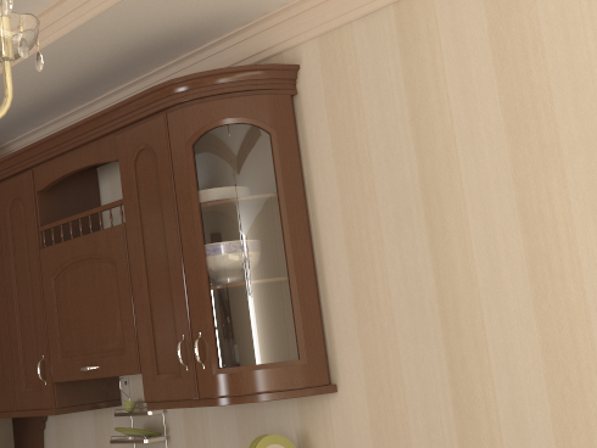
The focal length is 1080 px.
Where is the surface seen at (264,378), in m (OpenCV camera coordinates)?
(-0.10, 0.46, 3.24)

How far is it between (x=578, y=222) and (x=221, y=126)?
116 cm

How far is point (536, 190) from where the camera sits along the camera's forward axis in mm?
2782

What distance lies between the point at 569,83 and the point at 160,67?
5.49 feet

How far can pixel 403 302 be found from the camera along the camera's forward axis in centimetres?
312

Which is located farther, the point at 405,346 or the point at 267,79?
the point at 267,79

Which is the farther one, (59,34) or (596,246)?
(59,34)

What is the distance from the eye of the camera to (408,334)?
3.10 meters

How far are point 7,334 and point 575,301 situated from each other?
241 cm

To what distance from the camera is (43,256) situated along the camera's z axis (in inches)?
159

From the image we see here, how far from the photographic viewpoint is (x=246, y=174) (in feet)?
10.9

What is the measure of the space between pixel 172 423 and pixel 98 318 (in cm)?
50

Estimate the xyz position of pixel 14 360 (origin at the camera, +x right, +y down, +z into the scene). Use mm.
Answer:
(-1127, 545, 4216)

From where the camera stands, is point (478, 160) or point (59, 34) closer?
point (478, 160)

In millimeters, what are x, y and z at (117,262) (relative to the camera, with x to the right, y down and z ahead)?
(-617, 131, 3651)

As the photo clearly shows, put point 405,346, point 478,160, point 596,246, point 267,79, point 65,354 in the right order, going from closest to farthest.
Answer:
point 596,246 < point 478,160 < point 405,346 < point 267,79 < point 65,354

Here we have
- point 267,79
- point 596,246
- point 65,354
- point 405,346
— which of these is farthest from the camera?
point 65,354

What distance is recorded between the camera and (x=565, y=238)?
2.72m

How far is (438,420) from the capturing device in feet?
9.95

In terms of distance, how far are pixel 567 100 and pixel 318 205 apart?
912 mm

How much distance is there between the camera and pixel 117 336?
3.67 m

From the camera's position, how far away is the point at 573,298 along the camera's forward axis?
272 cm

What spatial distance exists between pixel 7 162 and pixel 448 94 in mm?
1971
